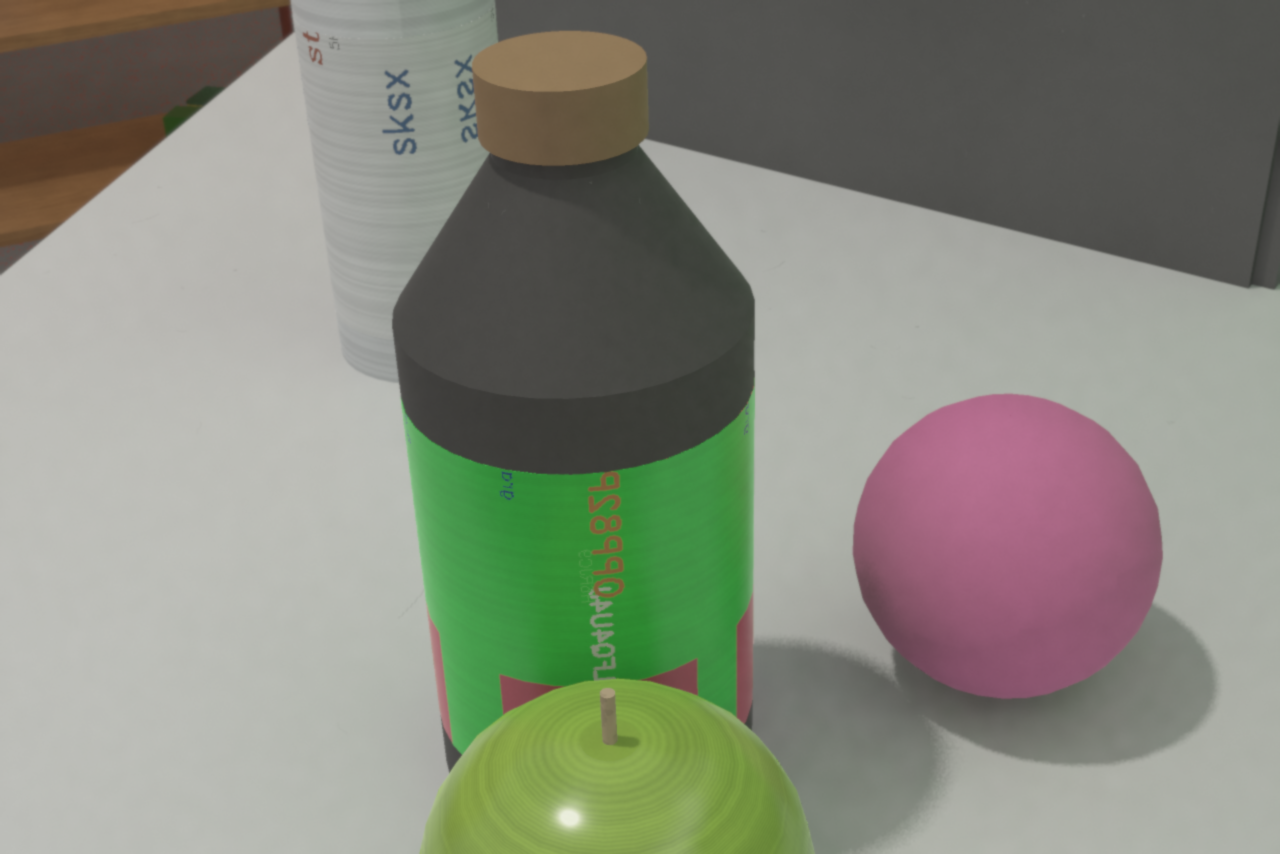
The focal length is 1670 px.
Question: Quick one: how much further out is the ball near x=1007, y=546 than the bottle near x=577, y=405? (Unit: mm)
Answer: 53mm

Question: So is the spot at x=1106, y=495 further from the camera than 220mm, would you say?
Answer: yes

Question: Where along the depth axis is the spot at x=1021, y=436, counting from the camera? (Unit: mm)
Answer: 346mm

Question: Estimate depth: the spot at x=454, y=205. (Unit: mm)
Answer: 476mm

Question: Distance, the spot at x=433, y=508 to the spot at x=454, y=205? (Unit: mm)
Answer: 182mm

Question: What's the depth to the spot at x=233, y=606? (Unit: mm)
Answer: 413mm

